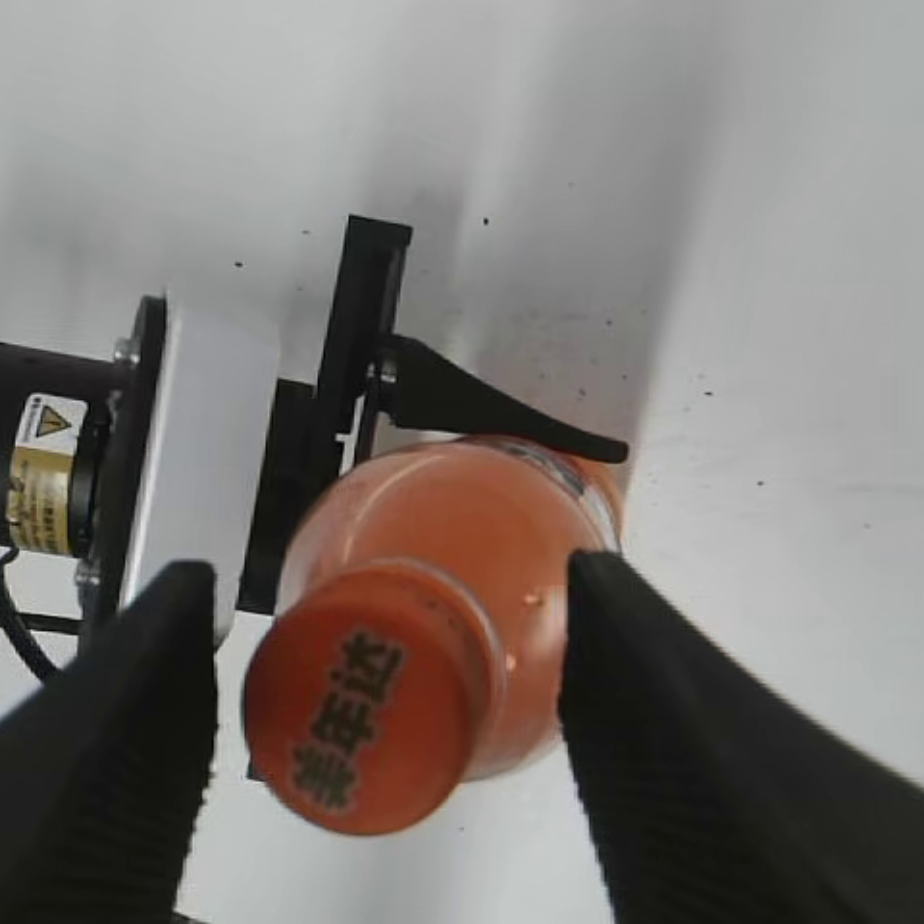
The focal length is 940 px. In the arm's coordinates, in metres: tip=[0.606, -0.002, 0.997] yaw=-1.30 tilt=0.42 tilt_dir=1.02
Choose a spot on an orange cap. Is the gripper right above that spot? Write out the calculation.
Orange cap: pixel (368, 682)
Spot straight below the gripper: (391, 625)
Offset right in the picture ≈ 0.000 m
Offset up in the picture ≈ -0.002 m
Picture right, in the arm's axes = (cos(yaw), sin(yaw)) = (cos(-1.30), sin(-1.30)) = (0.267, -0.964)
Picture up, in the arm's axes = (-sin(yaw), cos(yaw)) = (0.964, 0.267)
Move = offset right · picture right + offset up · picture up = 0.000 · (0.267, -0.964) + (-0.002) · (0.964, 0.267) = (-0.002, -0.001) m
New position = tip + move = (0.606, -0.002) + (-0.002, -0.001) = (0.604, -0.003) m
Length of the move = √((-0.002)² + (-0.001)²) = 0.002 m
Lined up (within 0.02 m)? 0.002 < 0.02, so yes
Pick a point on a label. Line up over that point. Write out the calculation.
Label: pixel (52, 422)
Spot straight below the gripper: (391, 625)
Offset right in the picture ≈ -0.114 m
Offset up in the picture ≈ 0.012 m
Picture right, in the arm's axes = (cos(yaw), sin(yaw)) = (cos(-1.30), sin(-1.30)) = (0.267, -0.964)
Picture up, in the arm's axes = (-sin(yaw), cos(yaw)) = (0.964, 0.267)
Move = offset right · picture right + offset up · picture up = -0.114 · (0.267, -0.964) + 0.012 · (0.964, 0.267) = (-0.019, 0.113) m
New position = tip + move = (0.606, -0.002) + (-0.019, 0.113) = (0.587, 0.111) m
Length of the move = √((-0.019)² + 0.113²) = 0.115 m
Already lined up (within 0.02 m)? 0.115 ≥ 0.02, so no
